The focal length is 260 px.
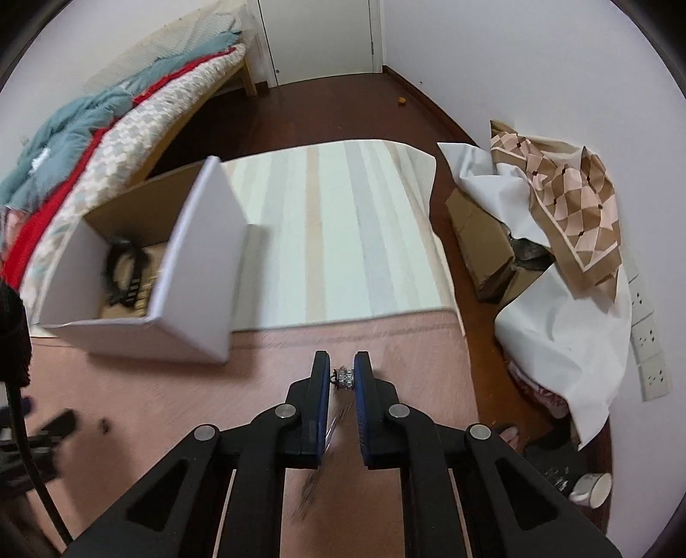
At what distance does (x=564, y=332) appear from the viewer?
387 millimetres

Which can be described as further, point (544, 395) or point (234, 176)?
point (544, 395)

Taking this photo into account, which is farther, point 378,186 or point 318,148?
point 318,148

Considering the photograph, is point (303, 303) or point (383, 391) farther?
point (303, 303)

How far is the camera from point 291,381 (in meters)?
0.146

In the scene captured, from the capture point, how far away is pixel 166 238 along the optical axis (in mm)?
207

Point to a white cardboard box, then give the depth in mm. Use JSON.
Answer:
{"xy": [201, 274], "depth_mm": 131}

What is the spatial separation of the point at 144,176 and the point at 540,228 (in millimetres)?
991

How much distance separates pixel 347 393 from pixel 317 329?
1.69 inches

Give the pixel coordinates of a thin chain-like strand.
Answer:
[332, 427]

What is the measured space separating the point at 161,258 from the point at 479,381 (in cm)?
63.5

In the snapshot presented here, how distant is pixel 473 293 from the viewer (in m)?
0.638

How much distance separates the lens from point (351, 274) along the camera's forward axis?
0.177 metres

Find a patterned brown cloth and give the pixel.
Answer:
[570, 198]

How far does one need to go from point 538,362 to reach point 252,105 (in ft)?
6.749

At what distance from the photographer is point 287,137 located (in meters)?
1.114

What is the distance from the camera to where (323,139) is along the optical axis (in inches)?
41.92

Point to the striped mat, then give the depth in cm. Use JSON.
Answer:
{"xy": [343, 231], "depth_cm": 19.5}

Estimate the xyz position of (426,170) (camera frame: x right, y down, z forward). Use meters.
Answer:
(0.106, -0.150, 0.291)

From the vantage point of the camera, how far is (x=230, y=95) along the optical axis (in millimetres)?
1615

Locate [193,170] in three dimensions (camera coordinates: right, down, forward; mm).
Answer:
(-105, -87, 153)

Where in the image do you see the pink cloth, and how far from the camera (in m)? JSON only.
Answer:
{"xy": [171, 386], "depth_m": 0.147}
